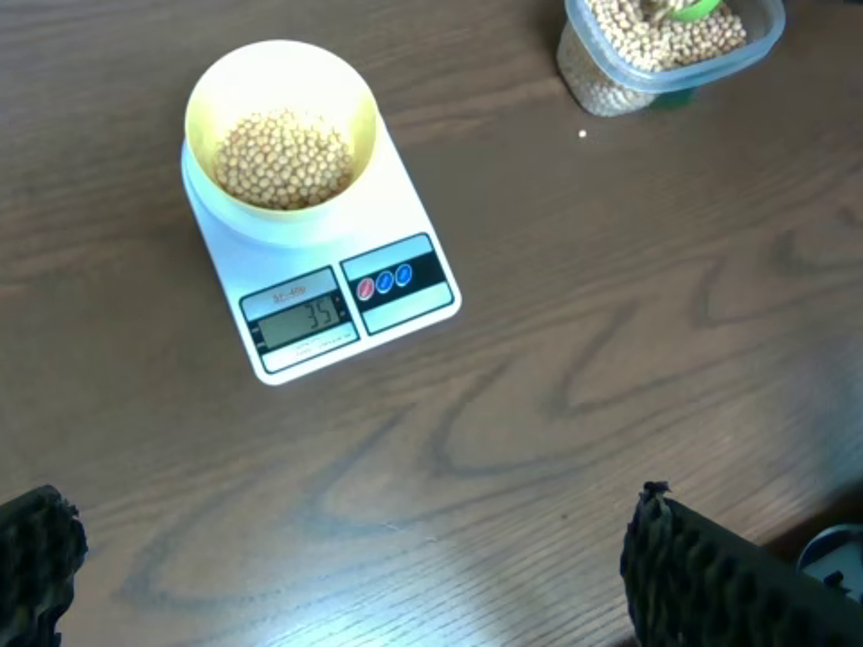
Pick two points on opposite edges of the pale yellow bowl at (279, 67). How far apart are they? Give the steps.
Actual size ≈ 11.8 cm
Opposite edges: (186, 131), (376, 131)
Size in the image = 376 - 186 = 190 px
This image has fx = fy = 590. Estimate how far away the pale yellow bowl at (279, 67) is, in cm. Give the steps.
Distance = focal length × actual size / size in the image = 590 × 11.8 / 190 = 36.6 cm
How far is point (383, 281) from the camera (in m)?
0.404
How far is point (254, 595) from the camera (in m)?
0.362
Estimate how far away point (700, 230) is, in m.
0.463
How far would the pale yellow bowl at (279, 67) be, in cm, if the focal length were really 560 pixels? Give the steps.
Distance = focal length × actual size / size in the image = 560 × 11.8 / 190 = 34.8 cm
